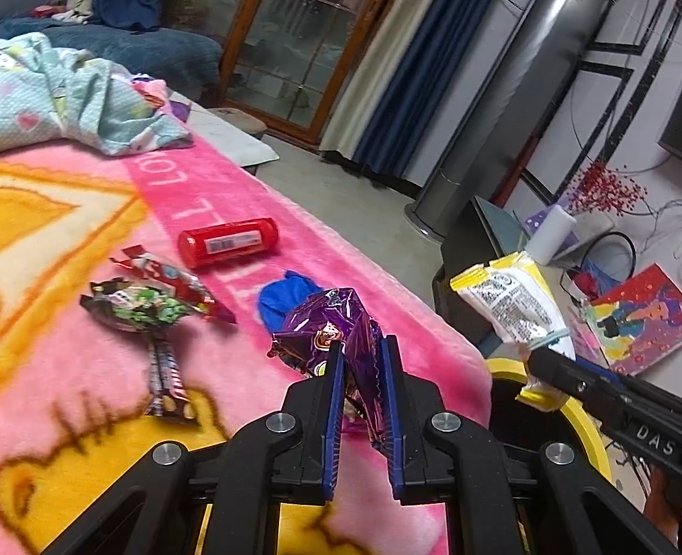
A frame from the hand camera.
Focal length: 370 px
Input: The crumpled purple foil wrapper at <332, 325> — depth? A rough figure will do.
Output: 14 centimeters
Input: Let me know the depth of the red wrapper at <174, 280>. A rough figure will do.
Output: 25 centimeters
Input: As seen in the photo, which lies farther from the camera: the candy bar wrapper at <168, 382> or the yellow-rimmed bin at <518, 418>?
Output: the yellow-rimmed bin
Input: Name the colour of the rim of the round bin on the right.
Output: The rim of the bin is yellow.
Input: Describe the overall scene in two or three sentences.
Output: A black gripper is holding a shiny wrapper above a bed covered with a brightly patterned blanket, where more wrappers and a cylindrical container lie. Another gripper arm on the right holds a packet near a round bin. Curtains, a glass-fronted cabinet and a cluttered table can be seen in the background.
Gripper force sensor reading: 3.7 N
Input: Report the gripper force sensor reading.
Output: The gripper force sensor reads 3.7 N.
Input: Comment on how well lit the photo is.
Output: The room is lit well enough for the objects on the bed to be seen clearly.
